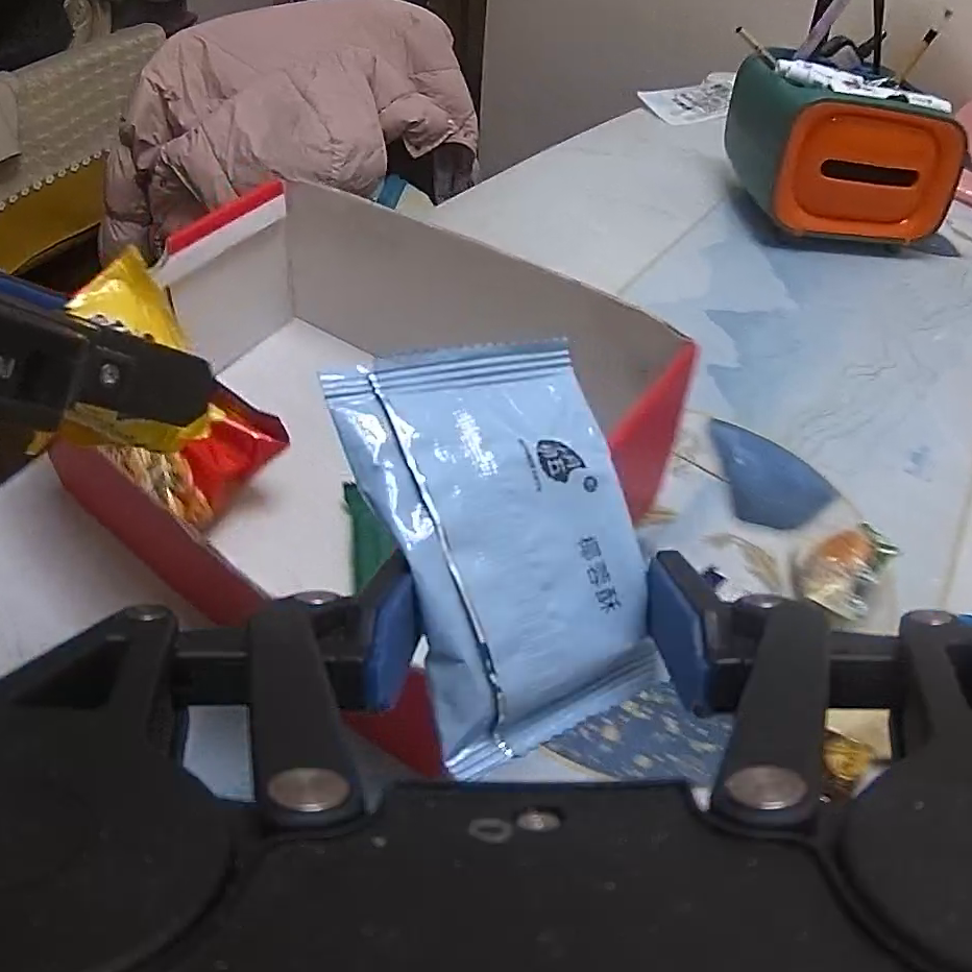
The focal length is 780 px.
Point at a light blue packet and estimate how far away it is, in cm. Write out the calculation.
Position in the image: (479, 454)
Opposite edges: (443, 351), (567, 727)
Apparent size = √((567 − 443)² + (727 − 351)²) = 396 px
Actual size ≈ 7.5 cm
Distance from the camera = focal length × actual size ÷ apparent size = 780 × 7.5 ÷ 396 = 14.8 cm
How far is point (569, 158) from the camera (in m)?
0.750
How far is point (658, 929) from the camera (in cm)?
4.3
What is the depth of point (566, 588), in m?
0.136
